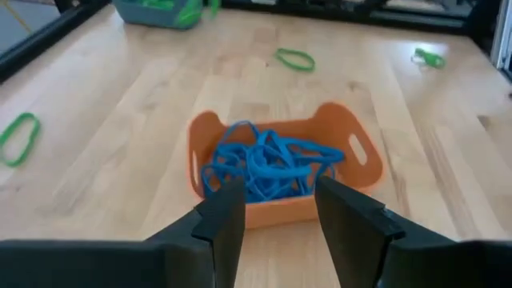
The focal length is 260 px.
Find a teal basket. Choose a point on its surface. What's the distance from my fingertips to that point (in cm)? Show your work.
Where the fingertips would meet: at (282, 192), depth ≈ 11.0 cm
Teal basket: at (178, 16), depth ≈ 43.0 cm
Ahead = object depth − fingertip depth = 43.0 − 11.0 = 32.0 cm
Right of the fingertips ≈ -14.3 cm
Down from the fingertips ≈ -23.7 cm
Total distance = √(ahead² + right² + down²) = √(32.0² + (-14.3)² + (-23.7)²) = 42.3 cm
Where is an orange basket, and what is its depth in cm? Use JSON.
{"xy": [330, 128], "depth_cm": 26.5}
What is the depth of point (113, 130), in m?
0.293
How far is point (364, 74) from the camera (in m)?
0.400
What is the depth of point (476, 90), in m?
0.390
